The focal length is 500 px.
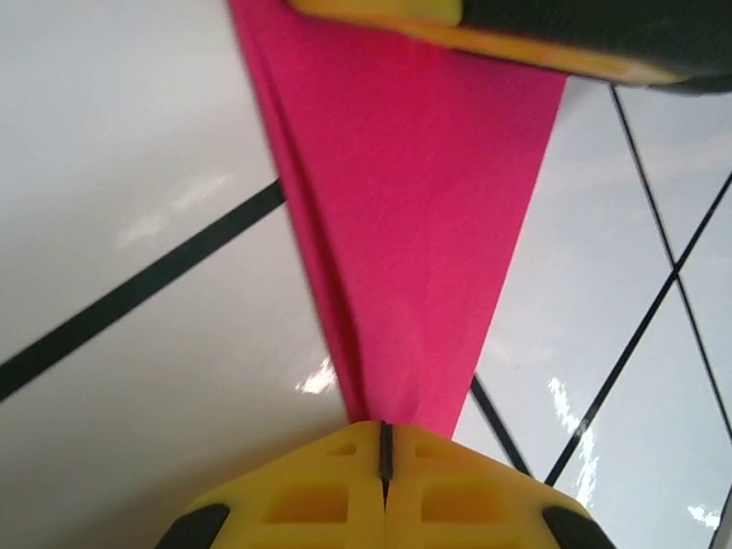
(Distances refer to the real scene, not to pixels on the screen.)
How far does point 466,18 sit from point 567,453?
118 mm

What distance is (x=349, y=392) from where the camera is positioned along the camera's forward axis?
9.4 centimetres

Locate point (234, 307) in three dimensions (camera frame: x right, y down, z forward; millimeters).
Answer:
(-21, 5, 82)

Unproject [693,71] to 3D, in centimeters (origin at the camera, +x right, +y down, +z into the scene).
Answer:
(4.0, -2.5, 5.9)

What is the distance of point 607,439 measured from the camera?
0.483 ft

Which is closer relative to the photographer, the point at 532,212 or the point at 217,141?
the point at 217,141

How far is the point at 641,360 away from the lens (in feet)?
0.525

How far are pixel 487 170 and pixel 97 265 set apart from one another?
0.084 m

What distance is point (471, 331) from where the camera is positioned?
0.373ft

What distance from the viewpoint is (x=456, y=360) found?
11.0 centimetres

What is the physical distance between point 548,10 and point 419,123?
4.7cm

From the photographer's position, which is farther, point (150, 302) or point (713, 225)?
point (713, 225)

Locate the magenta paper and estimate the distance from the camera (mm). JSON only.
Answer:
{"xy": [406, 214], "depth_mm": 102}

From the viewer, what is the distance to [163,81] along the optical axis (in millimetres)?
76

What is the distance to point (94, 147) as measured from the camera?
0.071 m

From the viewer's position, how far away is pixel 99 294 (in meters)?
0.071

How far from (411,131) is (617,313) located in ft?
0.304

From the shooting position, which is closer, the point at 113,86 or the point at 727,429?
the point at 113,86
